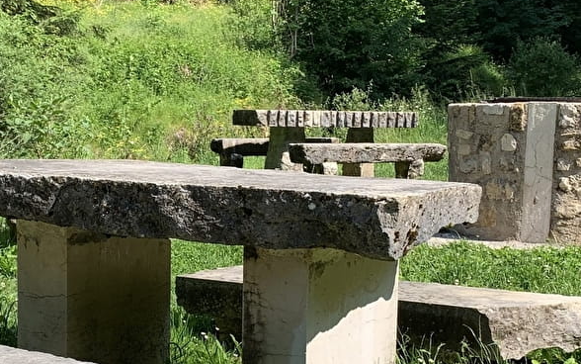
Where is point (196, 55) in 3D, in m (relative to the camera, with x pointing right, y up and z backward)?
(-1.75, 2.30, -18.47)

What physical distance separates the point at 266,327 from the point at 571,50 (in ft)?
94.5

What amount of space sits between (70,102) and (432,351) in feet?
26.4

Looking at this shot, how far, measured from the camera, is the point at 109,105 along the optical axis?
13886 mm

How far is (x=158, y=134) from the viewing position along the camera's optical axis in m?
13.1

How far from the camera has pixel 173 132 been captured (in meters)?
13.5

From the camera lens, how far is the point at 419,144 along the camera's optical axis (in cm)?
899

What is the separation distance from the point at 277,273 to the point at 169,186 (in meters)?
0.47

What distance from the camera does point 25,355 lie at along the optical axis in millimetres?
3036

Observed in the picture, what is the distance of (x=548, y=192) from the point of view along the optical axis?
302 inches

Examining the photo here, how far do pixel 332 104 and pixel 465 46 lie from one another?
22.3 ft

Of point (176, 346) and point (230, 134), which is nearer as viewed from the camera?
point (176, 346)

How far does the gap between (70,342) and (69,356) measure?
0.06m

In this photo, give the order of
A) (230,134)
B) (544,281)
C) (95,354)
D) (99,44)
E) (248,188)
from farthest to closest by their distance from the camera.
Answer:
(99,44)
(230,134)
(544,281)
(95,354)
(248,188)

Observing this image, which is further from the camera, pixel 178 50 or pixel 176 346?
pixel 178 50

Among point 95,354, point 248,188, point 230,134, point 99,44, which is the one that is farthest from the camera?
point 99,44

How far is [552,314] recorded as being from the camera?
418cm

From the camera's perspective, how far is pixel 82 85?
1315 cm

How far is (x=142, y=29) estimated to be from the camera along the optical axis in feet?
67.3

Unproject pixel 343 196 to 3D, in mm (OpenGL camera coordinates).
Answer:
(156, -45, -3018)

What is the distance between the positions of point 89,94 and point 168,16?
29.7 ft

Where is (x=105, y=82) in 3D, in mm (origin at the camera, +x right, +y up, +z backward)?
(-2929, 1558, -15748)

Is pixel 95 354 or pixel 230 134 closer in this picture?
pixel 95 354
